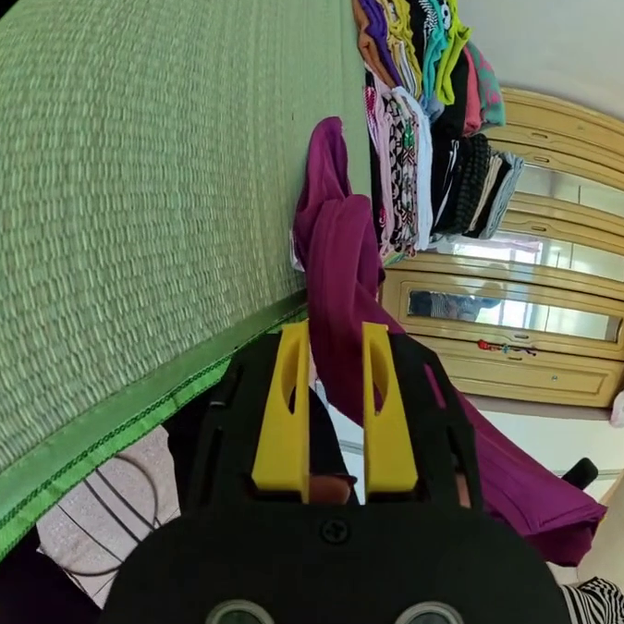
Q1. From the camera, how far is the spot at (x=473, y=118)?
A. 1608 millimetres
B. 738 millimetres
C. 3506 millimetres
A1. B

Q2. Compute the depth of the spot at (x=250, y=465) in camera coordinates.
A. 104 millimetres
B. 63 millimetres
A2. B

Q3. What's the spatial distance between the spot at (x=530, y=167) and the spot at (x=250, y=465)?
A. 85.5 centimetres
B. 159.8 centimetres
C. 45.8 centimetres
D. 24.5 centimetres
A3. B

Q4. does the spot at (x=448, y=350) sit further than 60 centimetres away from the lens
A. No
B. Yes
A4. B

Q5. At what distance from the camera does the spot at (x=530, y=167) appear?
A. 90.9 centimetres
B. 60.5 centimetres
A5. A

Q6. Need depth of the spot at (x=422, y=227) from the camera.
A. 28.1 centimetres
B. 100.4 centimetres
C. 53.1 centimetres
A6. C

